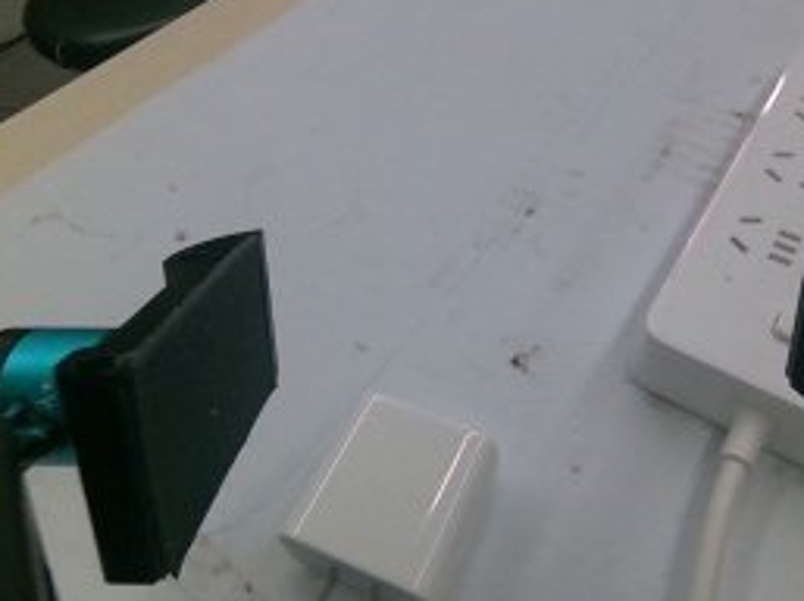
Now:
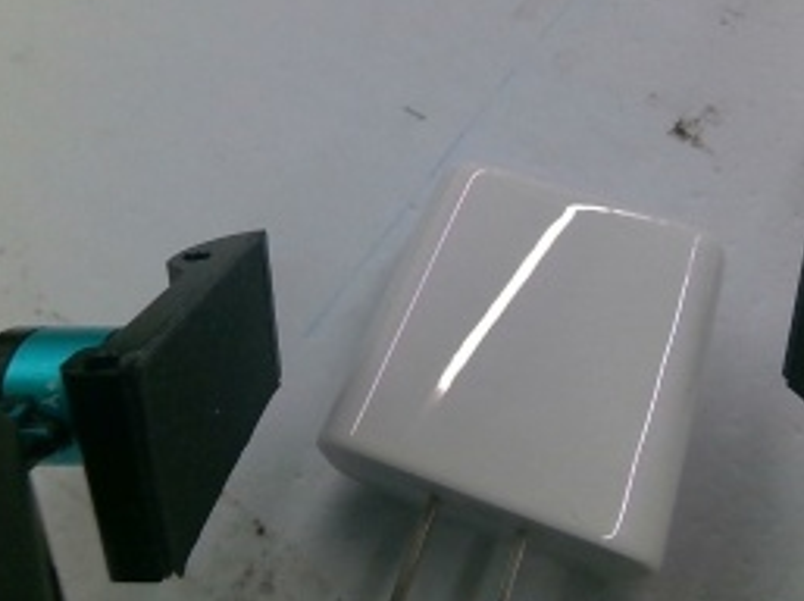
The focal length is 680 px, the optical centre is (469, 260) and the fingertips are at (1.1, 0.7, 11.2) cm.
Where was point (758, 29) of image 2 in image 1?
[577, 293]
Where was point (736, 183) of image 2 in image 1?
[543, 395]
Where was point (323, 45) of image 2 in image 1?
[313, 302]
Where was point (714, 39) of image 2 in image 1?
[548, 300]
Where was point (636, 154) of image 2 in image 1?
[486, 376]
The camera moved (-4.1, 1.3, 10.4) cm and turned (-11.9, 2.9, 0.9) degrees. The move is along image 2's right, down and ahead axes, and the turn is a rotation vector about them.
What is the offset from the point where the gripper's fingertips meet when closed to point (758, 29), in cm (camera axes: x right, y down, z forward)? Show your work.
Match in image 1: (577, 293)
Lens distortion: small
Without the rotation = (577, 293) rotated by (11.9, -2.9, -0.9) degrees = (542, 150)
Shift in x = 542 - 758 = -216 px
Pixels from centre = 542 - 469 = 73 px
Depth = (focal length × move right - pixels from centre × move ahead) / shift = (680 × (-4.1) - 73 × 10.4) / (-216) = (-2788 - 759.2) / (-216) = -3547.2 / (-216) = 16.4 cm
Right of the camera = (x - centre x) × depth / focal length = (758 - 469) × 16.4 / 680 = 7.0 cm
Down from the camera = (y - centre y) × depth / focal length = (29 - 260) × 16.4 / 680 = -5.6 cm
From the fingertips = (right, down, depth) - fingertips = (7.0, -5.6, 16.4) - (1.1, 0.7, 11.2) = (5.9, -6.3, 5.2) cm
Between the fingers? no
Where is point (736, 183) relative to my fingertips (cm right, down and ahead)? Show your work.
Match in image 1: (543, 395)
Lens distortion: small
Without the rotation = (543, 395) rotated by (11.9, -2.9, -0.9) degrees = (508, 251)
Shift in x = 508 - 736 = -228 px
Pixels from centre = 508 - 469 = 39 px
Depth = (focal length × move right - pixels from centre × move ahead) / shift = (680 × (-4.1) - 39 × 10.4) / (-228) = (-2788 - 405.6) / (-228) = -3193.6 / (-228) = 14.0 cm
Right of the camera = (x - centre x) × depth / focal length = (736 - 469) × 14.0 / 680 = 5.5 cm
Down from the camera = (y - centre y) × depth / focal length = (183 - 260) × 14.0 / 680 = -1.6 cm
From the fingertips = (right, down, depth) - fingertips = (5.5, -1.6, 14.0) - (1.1, 0.7, 11.2) = (4.4, -2.3, 2.8) cm
Between the fingers? no
